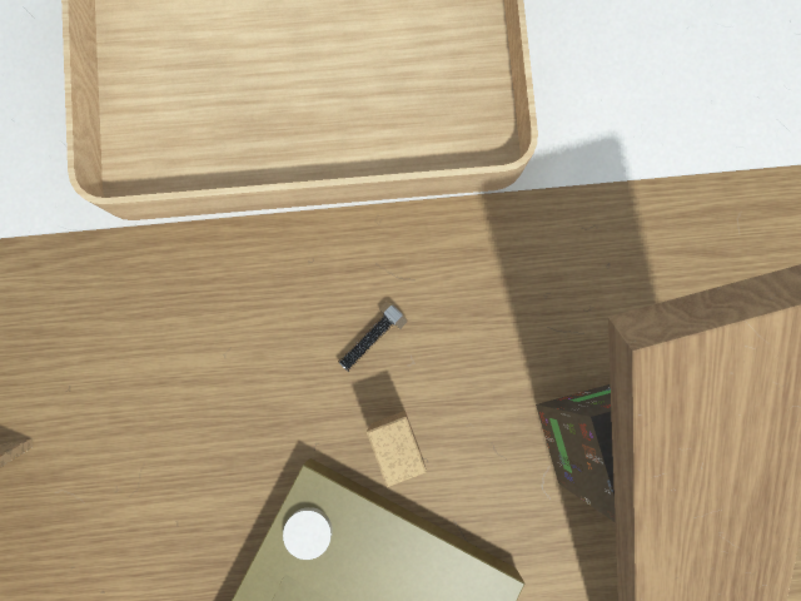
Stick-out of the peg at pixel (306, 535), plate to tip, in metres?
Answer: 0.008
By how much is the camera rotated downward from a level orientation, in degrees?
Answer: 84
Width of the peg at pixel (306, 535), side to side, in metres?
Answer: 0.020
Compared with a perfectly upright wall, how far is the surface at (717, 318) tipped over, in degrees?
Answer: 41
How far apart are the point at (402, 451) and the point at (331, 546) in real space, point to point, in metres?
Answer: 0.059
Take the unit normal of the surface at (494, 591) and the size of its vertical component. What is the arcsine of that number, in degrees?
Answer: 90
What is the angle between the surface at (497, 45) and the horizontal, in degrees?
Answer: 0
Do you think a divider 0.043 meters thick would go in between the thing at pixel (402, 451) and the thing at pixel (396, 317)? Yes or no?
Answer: No.
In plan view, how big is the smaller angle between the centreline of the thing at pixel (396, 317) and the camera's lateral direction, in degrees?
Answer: 46
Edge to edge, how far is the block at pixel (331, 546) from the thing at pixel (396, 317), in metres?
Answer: 0.045
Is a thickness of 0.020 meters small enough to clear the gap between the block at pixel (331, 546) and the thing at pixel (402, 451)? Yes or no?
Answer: No.
